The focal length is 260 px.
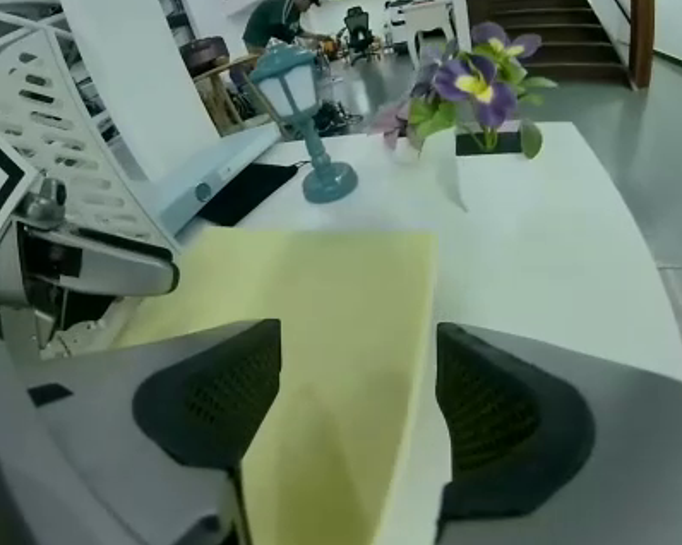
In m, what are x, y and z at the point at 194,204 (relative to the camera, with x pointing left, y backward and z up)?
(0.227, -0.363, 0.094)

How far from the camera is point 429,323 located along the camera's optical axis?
0.145 metres

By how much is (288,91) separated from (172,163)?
30.59 inches

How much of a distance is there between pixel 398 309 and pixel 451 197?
154mm

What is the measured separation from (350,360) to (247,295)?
0.098 meters

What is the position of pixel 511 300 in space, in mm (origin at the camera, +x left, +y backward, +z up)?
(-117, -165, -25)

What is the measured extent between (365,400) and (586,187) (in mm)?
273

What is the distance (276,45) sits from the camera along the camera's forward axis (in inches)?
7.35

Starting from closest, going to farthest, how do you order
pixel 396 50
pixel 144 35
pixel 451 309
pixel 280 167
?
pixel 451 309, pixel 280 167, pixel 144 35, pixel 396 50

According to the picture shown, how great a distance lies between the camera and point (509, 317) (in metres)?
0.159

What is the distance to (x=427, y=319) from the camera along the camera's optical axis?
14.6 centimetres

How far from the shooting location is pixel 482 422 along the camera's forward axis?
7.0 centimetres

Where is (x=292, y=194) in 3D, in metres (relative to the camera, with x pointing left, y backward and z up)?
(0.069, -0.345, 0.106)

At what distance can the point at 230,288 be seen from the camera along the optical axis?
210mm

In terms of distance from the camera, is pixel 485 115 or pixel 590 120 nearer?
pixel 485 115

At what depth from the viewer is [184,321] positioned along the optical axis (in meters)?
0.202

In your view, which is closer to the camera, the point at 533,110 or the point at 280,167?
the point at 280,167

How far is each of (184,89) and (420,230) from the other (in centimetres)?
93.5

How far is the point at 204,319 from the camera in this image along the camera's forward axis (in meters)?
0.197

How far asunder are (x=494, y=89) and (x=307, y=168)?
1.007ft

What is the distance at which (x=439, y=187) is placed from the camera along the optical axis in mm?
260

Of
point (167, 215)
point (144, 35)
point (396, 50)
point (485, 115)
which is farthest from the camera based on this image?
point (396, 50)

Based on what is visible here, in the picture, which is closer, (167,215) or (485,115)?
(485,115)
